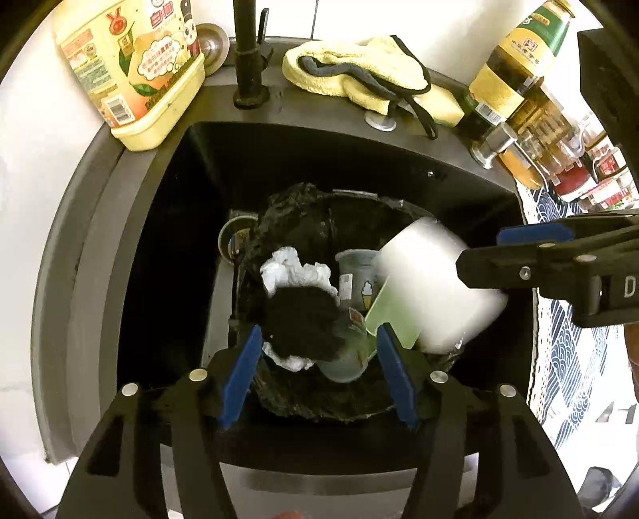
### Any black bag in view?
yes

### Give the depth of the point at (121, 197) relative to the camera. (Unit: cm)
around 17.2 cm

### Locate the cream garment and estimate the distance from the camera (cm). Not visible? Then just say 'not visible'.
not visible

### Guess how far the yellow cloth is from the lens. (Unit: cm)
Not visible? Then just say 'not visible'.
around 20.1 cm

### What is the distance between the camera and the point at (292, 187), in cm?
around 25.2 cm

